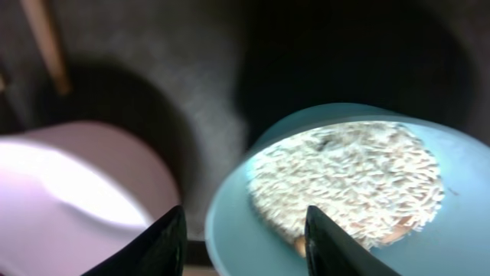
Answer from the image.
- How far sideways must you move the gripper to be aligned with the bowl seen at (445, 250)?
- 9.9 cm right
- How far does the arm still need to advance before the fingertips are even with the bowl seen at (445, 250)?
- 1.5 cm
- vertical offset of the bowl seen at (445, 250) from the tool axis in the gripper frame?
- 2.9 cm down
